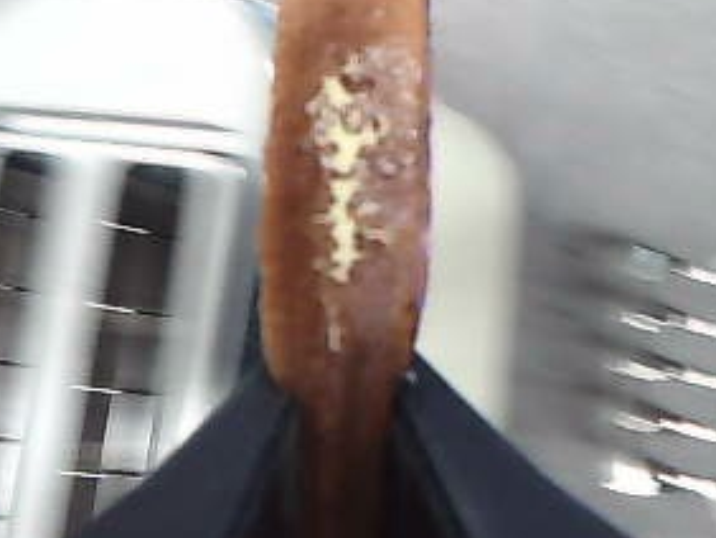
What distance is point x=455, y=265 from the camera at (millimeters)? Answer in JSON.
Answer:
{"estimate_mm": 406}
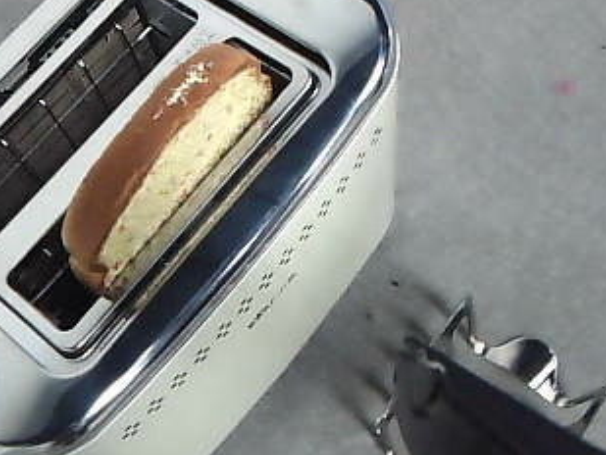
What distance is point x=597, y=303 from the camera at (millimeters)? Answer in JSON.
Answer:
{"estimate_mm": 502}
